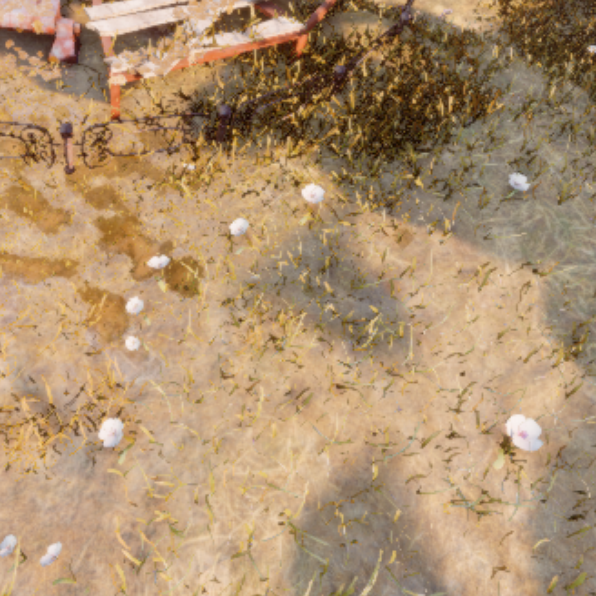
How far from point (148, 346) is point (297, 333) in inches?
62.1

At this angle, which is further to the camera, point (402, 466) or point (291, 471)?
point (402, 466)

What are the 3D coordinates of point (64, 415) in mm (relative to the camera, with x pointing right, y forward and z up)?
(-2321, 5692, -1142)

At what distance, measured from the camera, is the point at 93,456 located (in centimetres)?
536

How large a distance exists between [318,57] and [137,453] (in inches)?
238

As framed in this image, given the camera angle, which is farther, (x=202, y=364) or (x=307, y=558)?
(x=202, y=364)

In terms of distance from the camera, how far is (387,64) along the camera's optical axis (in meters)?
9.03

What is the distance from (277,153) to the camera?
760 cm

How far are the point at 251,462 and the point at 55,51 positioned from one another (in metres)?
6.17

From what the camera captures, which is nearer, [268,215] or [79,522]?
[79,522]

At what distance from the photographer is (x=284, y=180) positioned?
24.4 feet

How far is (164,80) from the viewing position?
7869mm

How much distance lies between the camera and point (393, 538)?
227 inches

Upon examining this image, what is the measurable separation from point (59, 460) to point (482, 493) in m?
3.99

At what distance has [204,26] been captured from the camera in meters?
7.73

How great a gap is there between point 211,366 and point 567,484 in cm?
355

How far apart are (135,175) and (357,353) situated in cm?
347

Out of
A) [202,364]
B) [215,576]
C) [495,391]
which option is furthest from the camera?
[495,391]

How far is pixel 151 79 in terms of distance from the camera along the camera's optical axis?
313 inches

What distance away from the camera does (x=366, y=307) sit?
266 inches

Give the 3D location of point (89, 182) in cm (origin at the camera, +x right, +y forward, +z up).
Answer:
(-263, 689, 144)

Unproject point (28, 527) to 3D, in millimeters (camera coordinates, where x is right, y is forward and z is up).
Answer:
(-2407, 5206, -2007)

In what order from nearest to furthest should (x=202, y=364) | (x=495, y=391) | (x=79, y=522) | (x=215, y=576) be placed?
(x=215, y=576), (x=79, y=522), (x=202, y=364), (x=495, y=391)
